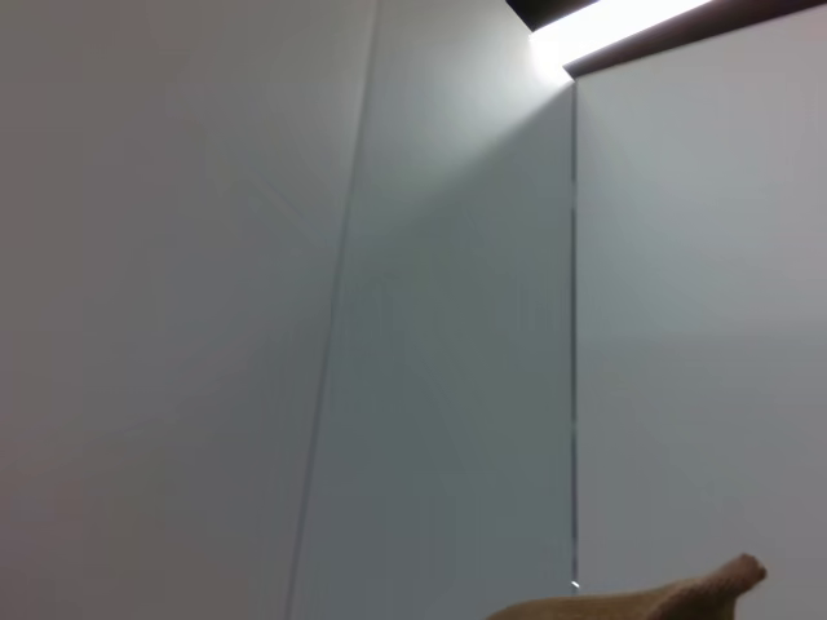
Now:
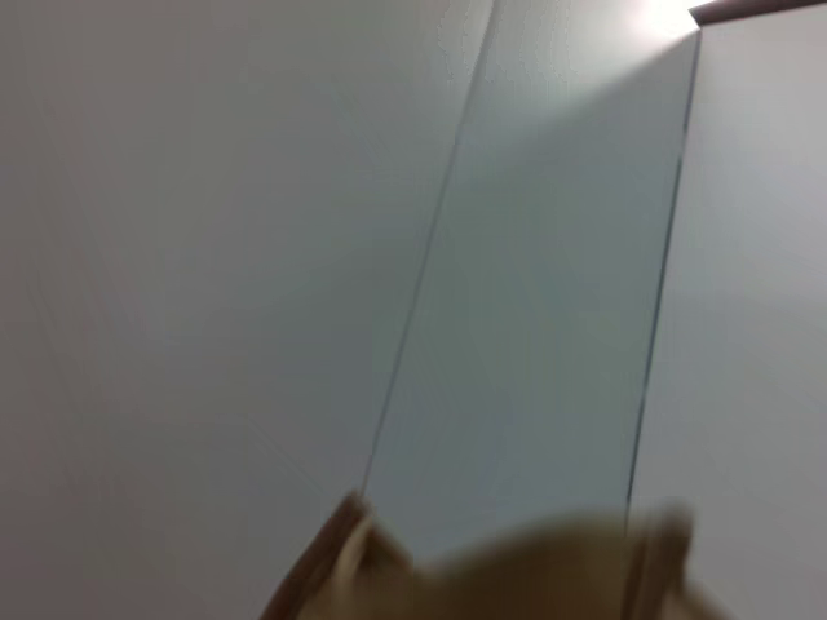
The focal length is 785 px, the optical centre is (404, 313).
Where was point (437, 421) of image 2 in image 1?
[358, 507]
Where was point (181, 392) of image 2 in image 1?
[58, 520]
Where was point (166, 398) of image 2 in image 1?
[40, 530]
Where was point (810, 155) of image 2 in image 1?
[695, 190]
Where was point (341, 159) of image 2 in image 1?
[222, 243]
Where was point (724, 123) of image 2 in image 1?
[609, 168]
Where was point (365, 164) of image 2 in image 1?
[248, 245]
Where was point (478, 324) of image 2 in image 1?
[391, 397]
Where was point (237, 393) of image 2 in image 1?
[125, 511]
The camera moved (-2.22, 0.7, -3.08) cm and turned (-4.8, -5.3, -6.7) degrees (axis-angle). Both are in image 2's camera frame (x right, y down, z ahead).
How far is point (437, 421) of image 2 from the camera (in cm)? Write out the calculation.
In image 1: (358, 507)
Lens distortion: small
Without the rotation = (358, 507) rotated by (4.8, 5.3, 6.7) degrees = (413, 436)
Parallax in x = 413 - 437 = -24 px
Pixels from centre = 413 - 404 = 9 px
Depth = (focal length × move right - pixels from centre × move ahead) / parallax = (785 × (-2.22) - 9 × (-3.08)) / (-24) = (-1742.7 - (-27.72)) / (-24) = -1714.98 / (-24) = 71.5 cm
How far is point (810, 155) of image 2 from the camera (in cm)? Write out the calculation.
In image 1: (695, 190)
Lens distortion: small
Without the rotation = (695, 190) rotated by (4.8, 5.3, 6.7) degrees = (803, 157)
Parallax in x = 803 - 810 = -7 px, too small to triangulate
Depth ≈ 94.2 cm
